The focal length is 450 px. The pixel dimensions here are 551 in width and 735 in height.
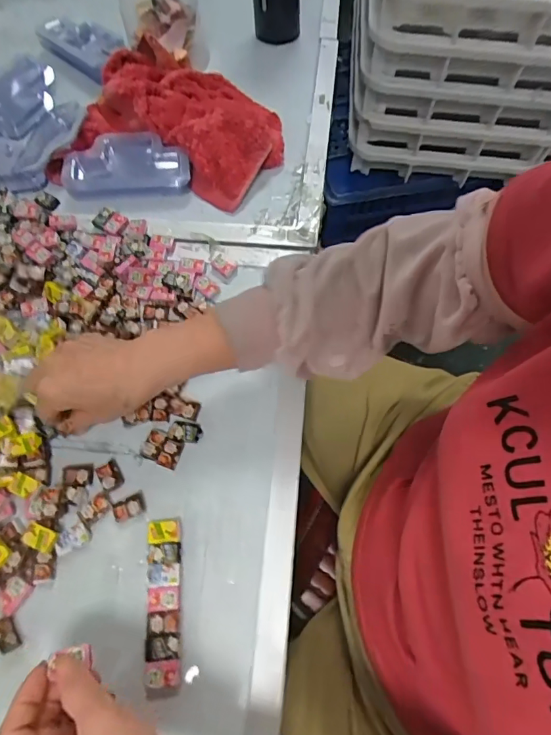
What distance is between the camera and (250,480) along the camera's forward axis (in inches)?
15.65

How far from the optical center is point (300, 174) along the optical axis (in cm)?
53.1

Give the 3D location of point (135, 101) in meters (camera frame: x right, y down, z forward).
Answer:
(-0.161, -0.305, 0.520)

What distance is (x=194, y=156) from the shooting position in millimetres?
507

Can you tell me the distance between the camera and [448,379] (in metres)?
0.49

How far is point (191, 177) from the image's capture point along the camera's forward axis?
51.9 centimetres

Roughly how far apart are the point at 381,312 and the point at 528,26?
1.729 ft

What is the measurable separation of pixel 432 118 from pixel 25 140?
581mm

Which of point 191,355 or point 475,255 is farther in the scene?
point 191,355

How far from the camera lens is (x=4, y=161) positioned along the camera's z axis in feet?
1.76

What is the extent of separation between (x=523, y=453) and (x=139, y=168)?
1.595 feet

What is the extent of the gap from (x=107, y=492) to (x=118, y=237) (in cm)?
27.1

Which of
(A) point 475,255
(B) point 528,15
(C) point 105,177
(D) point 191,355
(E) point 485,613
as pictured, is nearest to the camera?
(E) point 485,613

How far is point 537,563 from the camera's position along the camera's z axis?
0.679 ft

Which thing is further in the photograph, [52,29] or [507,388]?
[52,29]

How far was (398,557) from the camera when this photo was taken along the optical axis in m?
0.35

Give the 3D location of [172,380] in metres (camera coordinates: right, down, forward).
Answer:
(-0.081, 0.011, 0.358)

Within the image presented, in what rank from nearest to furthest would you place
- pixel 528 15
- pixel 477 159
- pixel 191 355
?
pixel 191 355 < pixel 528 15 < pixel 477 159

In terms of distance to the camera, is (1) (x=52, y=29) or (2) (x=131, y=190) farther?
(1) (x=52, y=29)

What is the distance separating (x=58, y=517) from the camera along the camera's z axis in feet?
1.26

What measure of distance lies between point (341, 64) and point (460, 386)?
2.441 feet

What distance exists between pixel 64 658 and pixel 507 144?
0.87 metres

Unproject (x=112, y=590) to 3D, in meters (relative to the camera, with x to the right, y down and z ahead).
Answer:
(-0.131, 0.179, 0.365)
